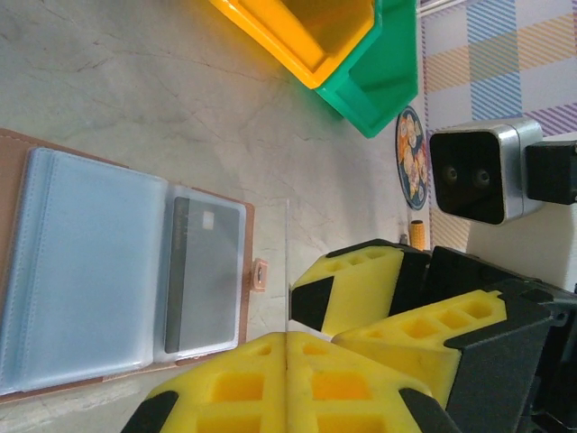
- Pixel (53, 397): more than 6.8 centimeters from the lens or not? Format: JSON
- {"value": true}
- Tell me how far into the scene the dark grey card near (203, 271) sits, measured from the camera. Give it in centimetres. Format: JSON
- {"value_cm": 21.1}
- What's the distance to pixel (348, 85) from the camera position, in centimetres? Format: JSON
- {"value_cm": 30.9}
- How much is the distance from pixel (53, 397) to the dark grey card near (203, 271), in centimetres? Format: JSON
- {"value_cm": 9.1}
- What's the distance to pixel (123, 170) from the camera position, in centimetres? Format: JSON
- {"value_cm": 17.1}
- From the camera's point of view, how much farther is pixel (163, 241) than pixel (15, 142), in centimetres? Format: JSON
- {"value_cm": 4.7}
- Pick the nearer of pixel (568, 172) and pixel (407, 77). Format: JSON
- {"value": "pixel (568, 172)"}
